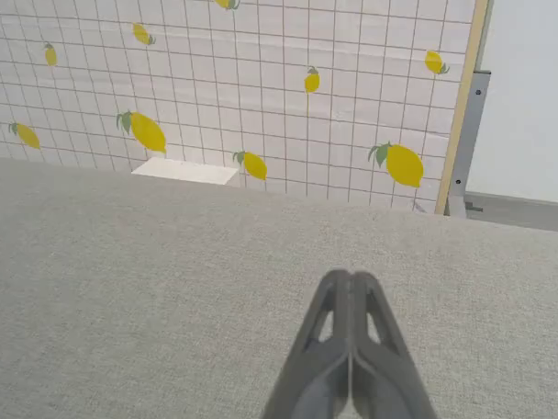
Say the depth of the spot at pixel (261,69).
Approximately 87cm

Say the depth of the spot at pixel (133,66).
Approximately 95cm

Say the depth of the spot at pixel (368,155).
Approximately 88cm

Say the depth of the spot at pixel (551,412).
Approximately 23cm

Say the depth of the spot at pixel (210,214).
Approximately 41cm

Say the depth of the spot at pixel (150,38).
Approximately 91cm

